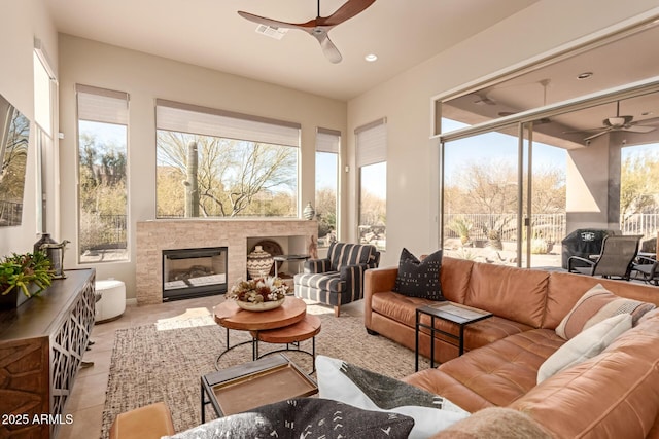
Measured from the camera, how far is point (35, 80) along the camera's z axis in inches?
128

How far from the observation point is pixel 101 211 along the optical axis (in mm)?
4309

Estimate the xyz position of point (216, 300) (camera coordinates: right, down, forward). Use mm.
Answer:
(-1641, 1184, 4676)

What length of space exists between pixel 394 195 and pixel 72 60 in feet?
15.8

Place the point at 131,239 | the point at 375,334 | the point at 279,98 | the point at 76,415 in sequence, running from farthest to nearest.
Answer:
1. the point at 279,98
2. the point at 131,239
3. the point at 375,334
4. the point at 76,415

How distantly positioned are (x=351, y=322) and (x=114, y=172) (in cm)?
374

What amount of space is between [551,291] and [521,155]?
1.99 meters

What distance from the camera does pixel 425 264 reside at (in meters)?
3.12

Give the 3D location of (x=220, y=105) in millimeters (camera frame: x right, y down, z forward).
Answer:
(-1721, -1811, 5090)

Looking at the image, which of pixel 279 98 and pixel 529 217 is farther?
pixel 279 98

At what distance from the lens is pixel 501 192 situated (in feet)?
13.3

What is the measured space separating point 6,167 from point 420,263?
131 inches

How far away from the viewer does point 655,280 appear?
291 cm

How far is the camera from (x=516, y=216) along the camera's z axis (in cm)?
387

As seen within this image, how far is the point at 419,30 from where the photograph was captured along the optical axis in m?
3.95

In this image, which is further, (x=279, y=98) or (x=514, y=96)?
(x=279, y=98)

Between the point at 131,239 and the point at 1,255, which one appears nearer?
the point at 1,255

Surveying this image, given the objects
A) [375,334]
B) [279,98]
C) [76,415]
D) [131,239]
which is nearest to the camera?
[76,415]

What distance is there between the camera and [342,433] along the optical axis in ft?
2.02

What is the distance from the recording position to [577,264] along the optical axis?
3.39 meters

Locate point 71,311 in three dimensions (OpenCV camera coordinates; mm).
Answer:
(-1504, 534, 1873)

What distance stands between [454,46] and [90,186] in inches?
204

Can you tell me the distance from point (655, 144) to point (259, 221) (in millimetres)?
4747
